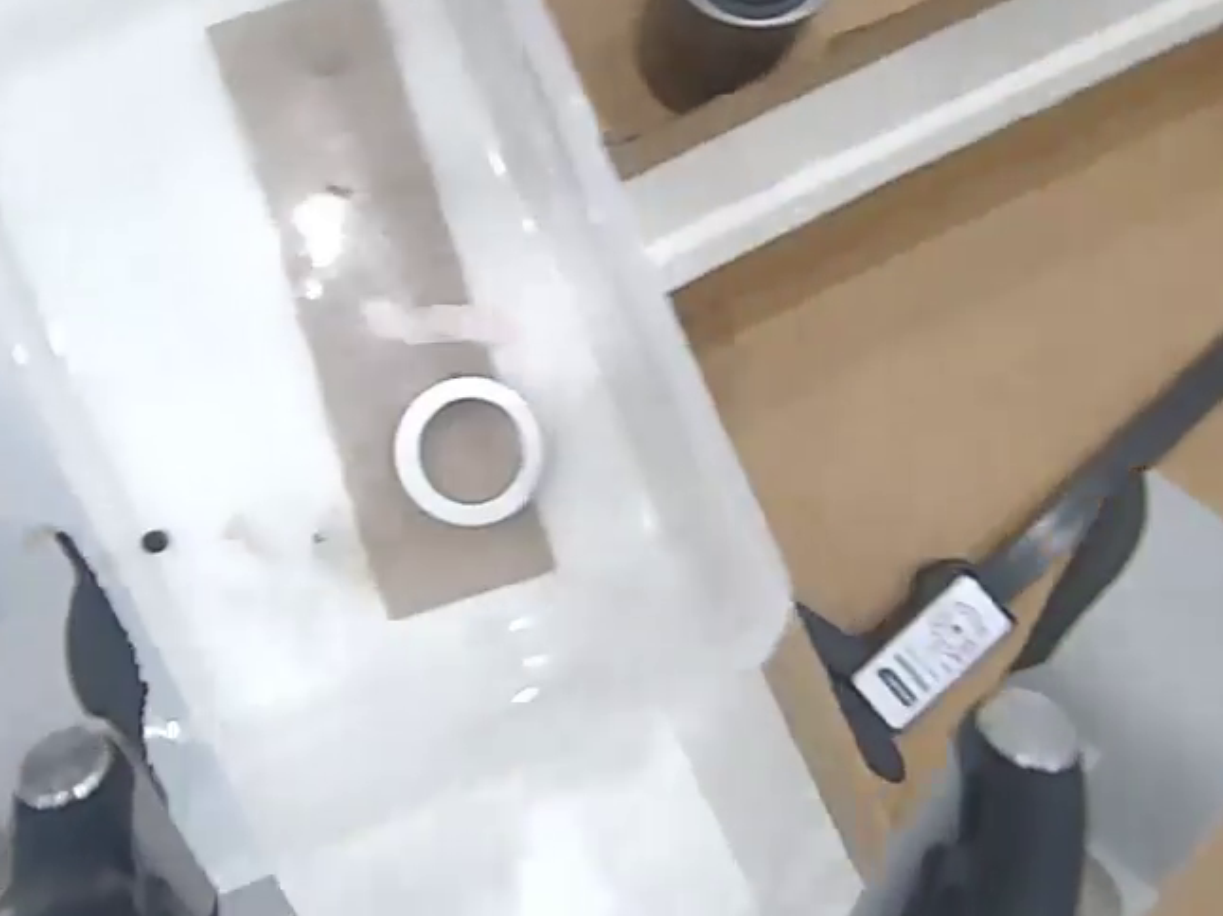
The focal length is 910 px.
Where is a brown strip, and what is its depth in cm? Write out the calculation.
Location: (313, 70)
Edges: (302, 323), (463, 273)
Size in the image = sqrt((463 - 302)**2 + (323 - 273)**2) = 169 px
True size ~ 5.8 cm
Distance = focal length * true size / size in the image = 910 * 5.8 / 169 = 31.2 cm
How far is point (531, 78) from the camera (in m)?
0.232
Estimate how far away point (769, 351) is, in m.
0.320
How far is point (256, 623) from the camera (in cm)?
31.9
